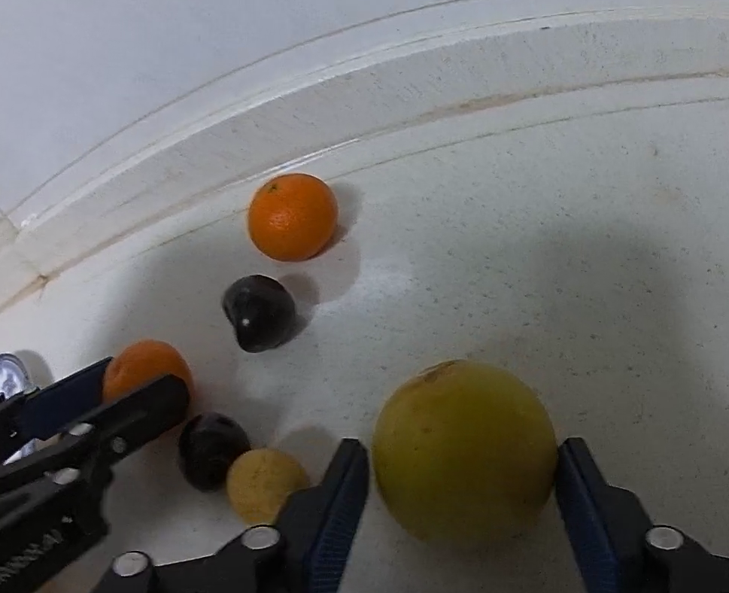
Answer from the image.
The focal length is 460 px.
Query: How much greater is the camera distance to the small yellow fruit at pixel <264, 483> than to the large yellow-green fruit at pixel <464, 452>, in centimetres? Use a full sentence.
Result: From the viewpoint, the small yellow fruit at pixel <264, 483> is farther than the large yellow-green fruit at pixel <464, 452> by approximately 3.5 centimetres.
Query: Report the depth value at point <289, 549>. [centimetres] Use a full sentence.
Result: The range from the camera to point <289, 549> is 7.6 centimetres.
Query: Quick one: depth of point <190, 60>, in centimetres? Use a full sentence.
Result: Point <190, 60> lies at roughly 22.2 centimetres from the camera.
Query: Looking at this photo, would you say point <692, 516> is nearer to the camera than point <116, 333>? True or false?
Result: true
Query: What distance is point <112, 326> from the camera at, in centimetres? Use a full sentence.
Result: The camera is separated from point <112, 326> by 24.0 centimetres.
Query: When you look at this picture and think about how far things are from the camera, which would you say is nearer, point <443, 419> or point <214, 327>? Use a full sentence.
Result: Looking at point <443, 419> and point <214, 327>, the camera sits closer to point <443, 419>.
